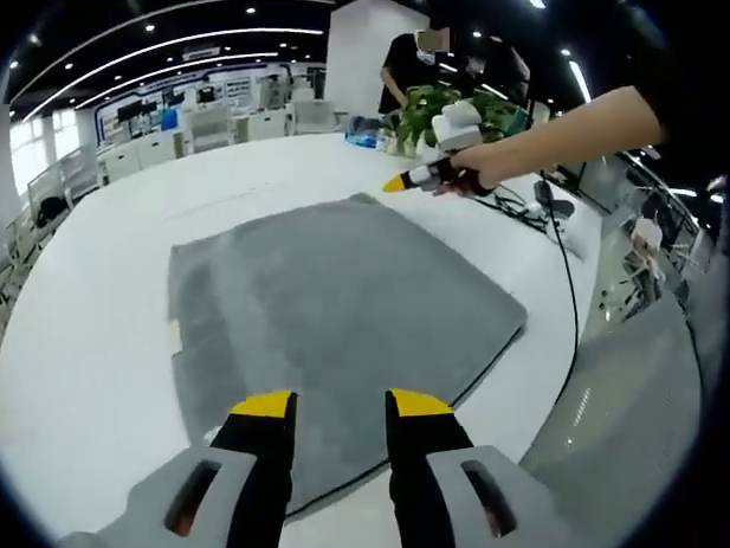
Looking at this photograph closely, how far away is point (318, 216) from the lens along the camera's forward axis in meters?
0.40

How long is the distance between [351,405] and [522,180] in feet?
4.10

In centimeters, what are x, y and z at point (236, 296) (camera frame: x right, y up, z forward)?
(-14.0, -2.4, 24.7)

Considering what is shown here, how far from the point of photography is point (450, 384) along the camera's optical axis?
0.20m

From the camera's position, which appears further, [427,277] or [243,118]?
[243,118]

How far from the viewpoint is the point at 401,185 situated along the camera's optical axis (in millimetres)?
391

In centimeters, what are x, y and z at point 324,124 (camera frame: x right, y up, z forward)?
(-44.3, 172.1, 250.5)

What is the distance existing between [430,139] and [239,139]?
2456 mm

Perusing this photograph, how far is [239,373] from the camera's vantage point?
18.2 centimetres

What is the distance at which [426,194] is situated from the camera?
1.791ft

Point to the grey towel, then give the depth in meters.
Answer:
(336, 298), 0.265 meters

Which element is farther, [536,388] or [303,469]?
[536,388]

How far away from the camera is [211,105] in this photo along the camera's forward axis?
2.11 meters

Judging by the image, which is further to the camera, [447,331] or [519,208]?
[519,208]

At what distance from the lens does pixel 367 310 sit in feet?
0.85

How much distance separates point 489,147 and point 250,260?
1.142 feet

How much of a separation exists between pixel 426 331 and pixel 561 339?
21.1 centimetres

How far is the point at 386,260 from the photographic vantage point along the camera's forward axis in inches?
12.88

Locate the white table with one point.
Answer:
(88, 369)
